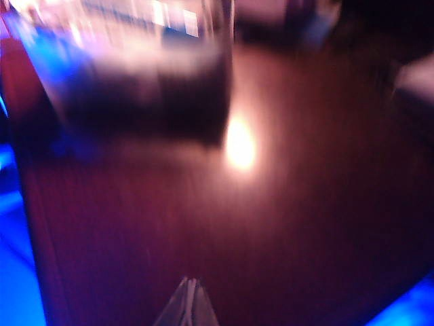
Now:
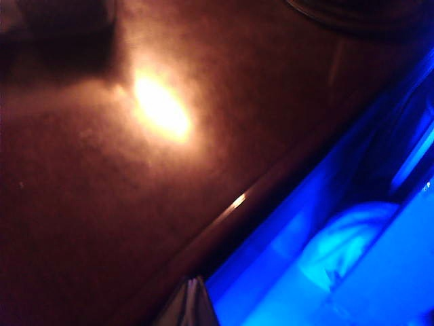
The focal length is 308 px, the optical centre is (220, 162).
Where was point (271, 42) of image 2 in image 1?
[369, 161]
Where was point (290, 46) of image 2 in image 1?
[387, 169]
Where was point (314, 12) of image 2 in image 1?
[414, 134]
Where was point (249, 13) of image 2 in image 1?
[351, 122]
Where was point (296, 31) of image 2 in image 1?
[394, 153]
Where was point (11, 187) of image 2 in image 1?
[142, 264]
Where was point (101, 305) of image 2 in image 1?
out of view
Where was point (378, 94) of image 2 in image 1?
out of view
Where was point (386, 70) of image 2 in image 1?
out of view
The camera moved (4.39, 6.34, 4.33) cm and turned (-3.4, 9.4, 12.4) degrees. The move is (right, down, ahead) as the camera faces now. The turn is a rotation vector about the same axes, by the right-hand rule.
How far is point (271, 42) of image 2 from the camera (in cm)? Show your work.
Same point in image 1: (369, 161)
Lens distortion: small
Corrected for the turn = (369, 161) rotated by (3.4, -9.4, -12.4) degrees = (306, 118)
Parallax in y = 118 - 42 = 76 px
Pixels from centre = 118 - 162 = -44 px
Depth = (focal length * move down - pixels from centre * move ahead) / parallax = (308 * 6.34 - (-44) * 4.33) / 76 = (1952.72 - (-190.52)) / 76 = 2143.24 / 76 = 28.2 cm
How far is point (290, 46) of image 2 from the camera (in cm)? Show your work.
Same point in image 1: (387, 169)
Lens distortion: small
Corrected for the turn = (387, 169) rotated by (3.4, -9.4, -12.4) degrees = (323, 123)
Parallax in y = 123 - 46 = 77 px
Pixels from centre = 123 - 162 = -39 px
Depth = (focal length * move down - pixels from centre * move ahead) / parallax = (308 * 6.34 - (-39) * 4.33) / 77 = (1952.72 - (-168.87)) / 77 = 2121.59 / 77 = 27.6 cm
